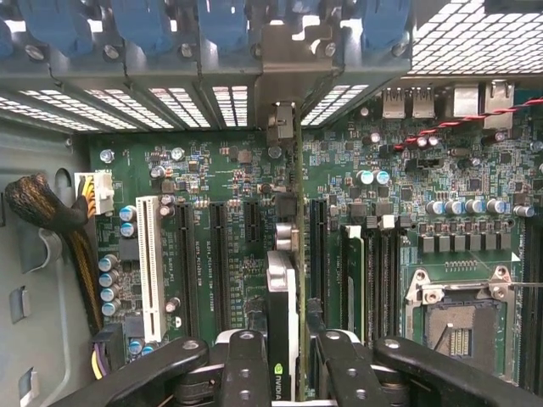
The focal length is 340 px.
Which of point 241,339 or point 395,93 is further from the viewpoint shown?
point 395,93

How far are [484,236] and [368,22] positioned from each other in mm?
184

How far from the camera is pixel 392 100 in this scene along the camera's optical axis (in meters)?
0.192

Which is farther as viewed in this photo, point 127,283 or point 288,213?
point 127,283

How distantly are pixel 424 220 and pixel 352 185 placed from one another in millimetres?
53

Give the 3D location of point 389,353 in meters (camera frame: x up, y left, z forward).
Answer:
(-0.043, -0.035, 0.098)

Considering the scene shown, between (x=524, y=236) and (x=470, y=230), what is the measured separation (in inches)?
1.55

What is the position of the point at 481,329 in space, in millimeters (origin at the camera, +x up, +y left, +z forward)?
(-82, -142, 222)

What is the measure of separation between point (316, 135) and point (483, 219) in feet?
0.404

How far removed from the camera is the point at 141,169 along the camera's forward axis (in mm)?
201

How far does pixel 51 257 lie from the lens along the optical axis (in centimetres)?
15.8

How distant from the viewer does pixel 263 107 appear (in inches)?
5.44

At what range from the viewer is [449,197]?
0.706ft

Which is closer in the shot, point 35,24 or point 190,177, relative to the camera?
point 35,24

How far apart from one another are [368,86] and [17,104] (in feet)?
0.411

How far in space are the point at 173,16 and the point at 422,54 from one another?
10.6 centimetres

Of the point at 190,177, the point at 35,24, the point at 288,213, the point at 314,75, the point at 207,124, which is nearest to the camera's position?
the point at 35,24

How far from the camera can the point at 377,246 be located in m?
0.212

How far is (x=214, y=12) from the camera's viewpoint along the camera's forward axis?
8.1 cm

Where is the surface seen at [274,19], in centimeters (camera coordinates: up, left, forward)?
(5.2, -0.1, 9.2)

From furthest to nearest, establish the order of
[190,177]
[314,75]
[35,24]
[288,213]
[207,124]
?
[190,177], [207,124], [288,213], [314,75], [35,24]

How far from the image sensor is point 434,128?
17.4cm

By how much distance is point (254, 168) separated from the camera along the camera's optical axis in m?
0.206
